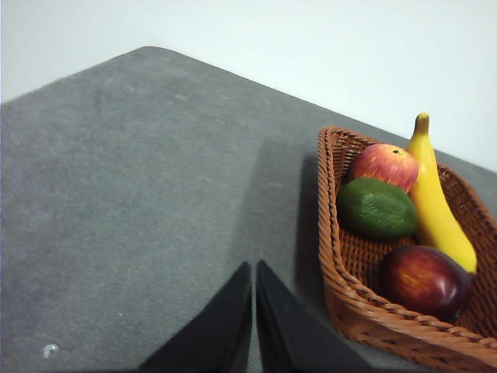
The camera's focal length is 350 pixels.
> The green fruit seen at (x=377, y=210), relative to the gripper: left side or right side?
Right.
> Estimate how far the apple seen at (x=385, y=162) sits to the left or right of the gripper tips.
Right 5.4 inches.
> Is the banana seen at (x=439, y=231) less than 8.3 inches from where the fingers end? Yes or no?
No.
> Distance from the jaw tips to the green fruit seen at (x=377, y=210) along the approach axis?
7.7 inches.
